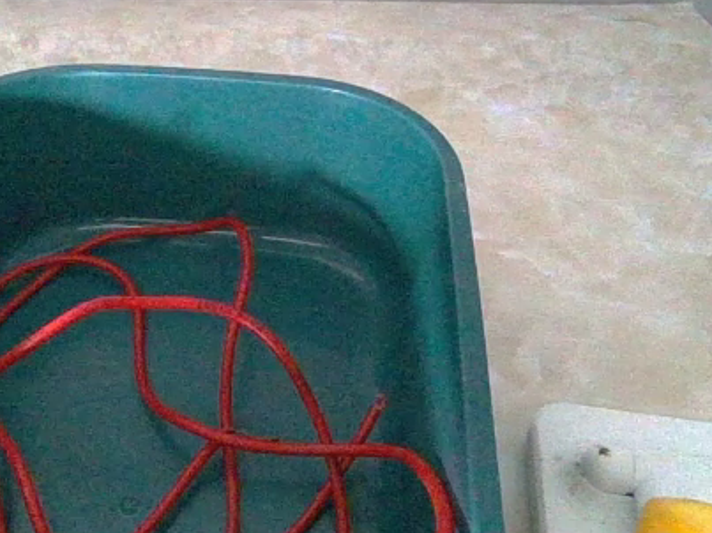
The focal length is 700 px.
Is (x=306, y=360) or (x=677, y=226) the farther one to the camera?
(x=677, y=226)

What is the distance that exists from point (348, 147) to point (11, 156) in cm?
11.2

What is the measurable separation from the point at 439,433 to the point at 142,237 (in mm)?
145

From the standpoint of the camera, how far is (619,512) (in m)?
0.18

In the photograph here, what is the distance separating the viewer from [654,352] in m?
0.24

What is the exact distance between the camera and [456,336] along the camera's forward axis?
15.2cm

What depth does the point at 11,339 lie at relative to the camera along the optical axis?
0.705ft

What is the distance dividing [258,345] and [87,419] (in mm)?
57

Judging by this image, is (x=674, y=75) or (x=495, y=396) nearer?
(x=495, y=396)

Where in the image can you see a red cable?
[163,412]

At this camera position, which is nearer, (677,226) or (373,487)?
(373,487)

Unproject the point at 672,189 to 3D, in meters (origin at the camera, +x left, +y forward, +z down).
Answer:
(-0.134, 0.309, -0.033)

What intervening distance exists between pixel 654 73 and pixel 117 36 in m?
0.29

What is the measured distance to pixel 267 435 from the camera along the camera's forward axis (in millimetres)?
199

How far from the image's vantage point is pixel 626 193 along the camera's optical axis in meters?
0.30

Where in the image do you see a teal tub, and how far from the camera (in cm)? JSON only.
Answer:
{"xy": [476, 373], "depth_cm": 14.3}

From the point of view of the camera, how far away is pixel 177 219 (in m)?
0.25

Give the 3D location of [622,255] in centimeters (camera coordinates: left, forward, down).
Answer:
(-10.1, 27.6, -0.4)

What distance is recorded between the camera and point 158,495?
18.3 cm
